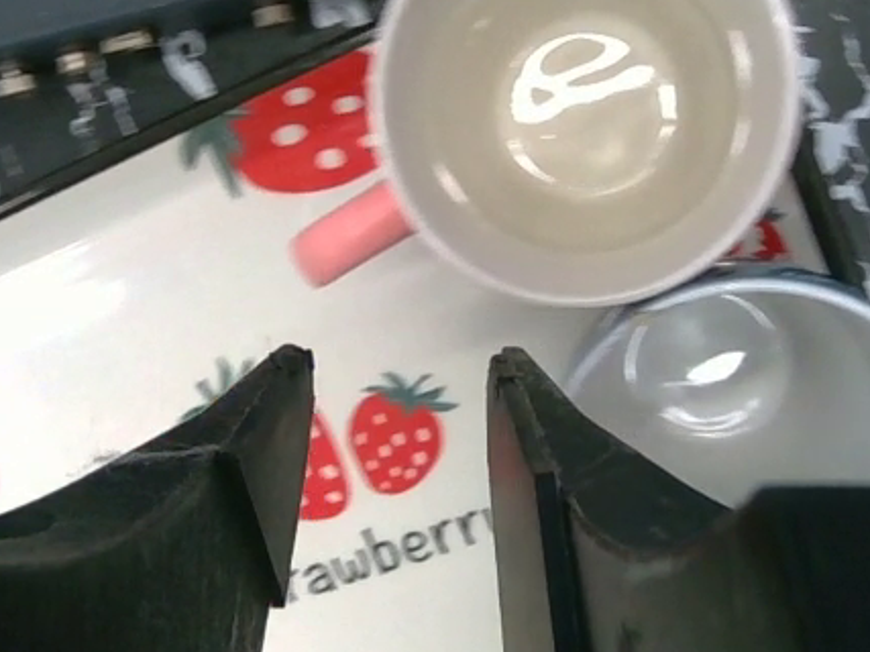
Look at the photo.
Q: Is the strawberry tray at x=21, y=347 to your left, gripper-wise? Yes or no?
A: Yes
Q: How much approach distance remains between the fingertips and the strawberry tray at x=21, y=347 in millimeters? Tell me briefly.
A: I'd say 99 mm.
